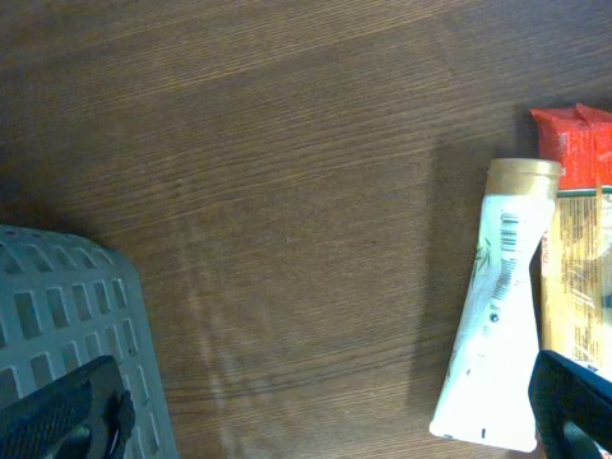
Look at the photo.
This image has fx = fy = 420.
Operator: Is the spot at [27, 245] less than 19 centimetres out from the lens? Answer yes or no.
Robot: no
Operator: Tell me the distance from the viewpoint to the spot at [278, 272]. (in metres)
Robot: Roughly 0.350 metres.
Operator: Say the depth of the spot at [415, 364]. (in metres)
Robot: Approximately 0.331 metres.
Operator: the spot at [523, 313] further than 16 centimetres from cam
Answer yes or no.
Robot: yes
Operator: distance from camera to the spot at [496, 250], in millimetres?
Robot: About 286 millimetres.
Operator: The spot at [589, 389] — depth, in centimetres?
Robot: I'd say 7.2 centimetres.
